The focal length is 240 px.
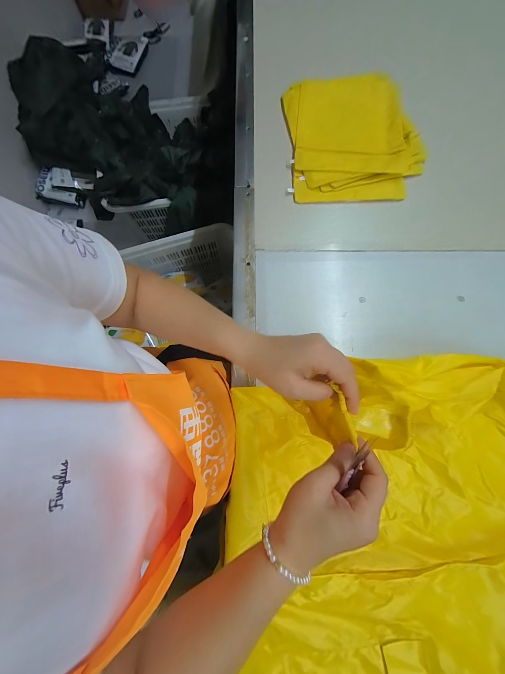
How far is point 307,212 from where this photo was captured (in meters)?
0.58

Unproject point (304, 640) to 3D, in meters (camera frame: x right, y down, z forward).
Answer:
(0.084, 0.483, 0.383)

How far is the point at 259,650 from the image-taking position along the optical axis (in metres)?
0.39

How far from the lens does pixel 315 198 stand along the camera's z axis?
584 millimetres

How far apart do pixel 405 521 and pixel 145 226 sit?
1.43m

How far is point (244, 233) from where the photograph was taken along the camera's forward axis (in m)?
0.57

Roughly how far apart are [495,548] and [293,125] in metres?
0.96

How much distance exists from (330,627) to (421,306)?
0.61 metres

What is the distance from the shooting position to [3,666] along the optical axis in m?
0.11

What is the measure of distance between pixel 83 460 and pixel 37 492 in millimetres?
27

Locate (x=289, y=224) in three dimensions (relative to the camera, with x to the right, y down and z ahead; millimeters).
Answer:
(87, -267, 572)

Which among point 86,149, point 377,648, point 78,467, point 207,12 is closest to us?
point 78,467

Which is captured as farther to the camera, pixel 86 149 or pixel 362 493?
pixel 86 149

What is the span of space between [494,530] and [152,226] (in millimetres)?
1510

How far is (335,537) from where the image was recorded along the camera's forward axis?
190mm

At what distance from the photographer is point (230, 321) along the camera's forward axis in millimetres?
296

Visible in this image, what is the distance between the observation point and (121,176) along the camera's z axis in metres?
1.08

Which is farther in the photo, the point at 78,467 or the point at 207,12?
the point at 207,12

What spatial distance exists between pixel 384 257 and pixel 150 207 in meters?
0.99

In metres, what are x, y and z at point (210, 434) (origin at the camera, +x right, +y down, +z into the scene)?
(-0.063, 0.145, 0.357)

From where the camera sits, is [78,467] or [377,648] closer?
[78,467]

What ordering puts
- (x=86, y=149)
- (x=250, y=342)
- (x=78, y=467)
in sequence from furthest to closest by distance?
(x=86, y=149) → (x=250, y=342) → (x=78, y=467)

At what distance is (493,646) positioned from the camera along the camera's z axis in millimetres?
392
